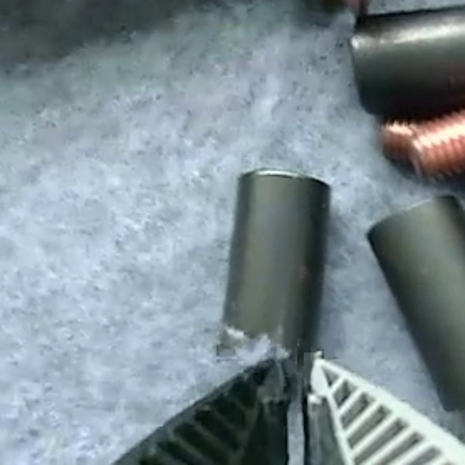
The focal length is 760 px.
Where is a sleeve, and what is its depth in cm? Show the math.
Location: (277, 257)
Edge pixels: (268, 339), (286, 174)
Size in pixels = √((286 - 268)² + (339 - 174)²) = 166 px
True size ≈ 2.9 cm
Depth = focal length × true size / size in pixels = 760 × 2.9 / 166 = 13.3 cm
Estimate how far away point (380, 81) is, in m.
0.13
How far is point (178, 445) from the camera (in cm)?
10.6
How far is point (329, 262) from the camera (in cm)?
14.6
